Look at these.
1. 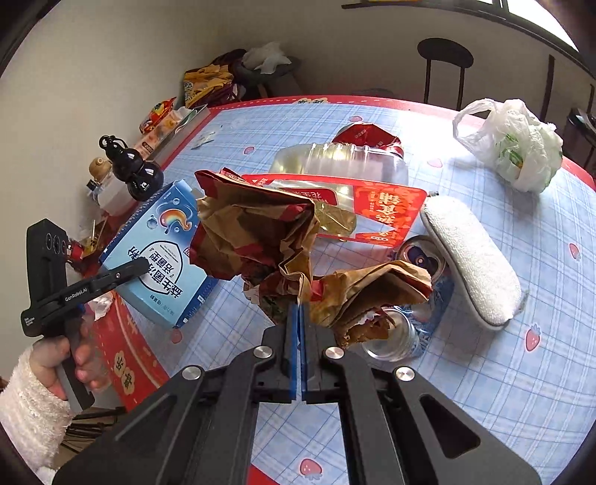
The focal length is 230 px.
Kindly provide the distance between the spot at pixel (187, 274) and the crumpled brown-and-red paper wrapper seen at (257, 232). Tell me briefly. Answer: About 17.6cm, straight-line.
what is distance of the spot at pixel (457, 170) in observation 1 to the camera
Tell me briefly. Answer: Estimated at 25.4cm.
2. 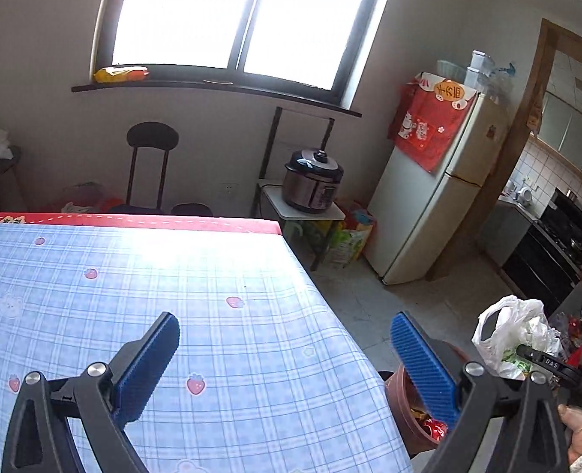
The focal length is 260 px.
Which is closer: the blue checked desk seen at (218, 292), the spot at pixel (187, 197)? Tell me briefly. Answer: Looks like the blue checked desk seen at (218, 292).
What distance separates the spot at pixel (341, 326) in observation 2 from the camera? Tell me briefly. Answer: 41.1cm, roughly.
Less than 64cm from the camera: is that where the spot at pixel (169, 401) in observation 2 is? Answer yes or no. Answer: Yes
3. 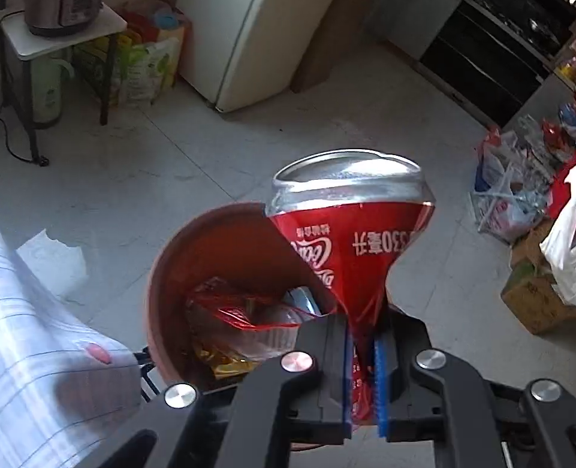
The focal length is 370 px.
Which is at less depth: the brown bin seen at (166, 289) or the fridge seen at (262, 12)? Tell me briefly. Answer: It's the brown bin.
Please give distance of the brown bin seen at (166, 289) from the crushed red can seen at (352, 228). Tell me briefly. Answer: Looks like 28.0cm.
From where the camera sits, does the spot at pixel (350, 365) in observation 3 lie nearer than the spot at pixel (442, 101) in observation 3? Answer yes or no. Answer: Yes
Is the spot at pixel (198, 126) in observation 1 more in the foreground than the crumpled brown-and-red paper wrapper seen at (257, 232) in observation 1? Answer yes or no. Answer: No
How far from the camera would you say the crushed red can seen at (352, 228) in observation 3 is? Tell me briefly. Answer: About 9.0cm.
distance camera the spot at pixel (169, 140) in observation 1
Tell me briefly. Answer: About 59.9cm from the camera.
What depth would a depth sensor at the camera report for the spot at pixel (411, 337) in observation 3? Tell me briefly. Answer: Approximately 8.9cm.
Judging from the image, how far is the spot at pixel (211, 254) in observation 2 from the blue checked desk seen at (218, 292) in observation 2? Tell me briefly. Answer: I'd say 9.6cm.
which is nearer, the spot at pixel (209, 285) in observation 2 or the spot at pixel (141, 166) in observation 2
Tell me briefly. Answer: The spot at pixel (209, 285) in observation 2 is the nearer one.
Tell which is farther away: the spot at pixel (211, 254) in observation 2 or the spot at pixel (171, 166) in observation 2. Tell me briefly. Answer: It would be the spot at pixel (171, 166) in observation 2.
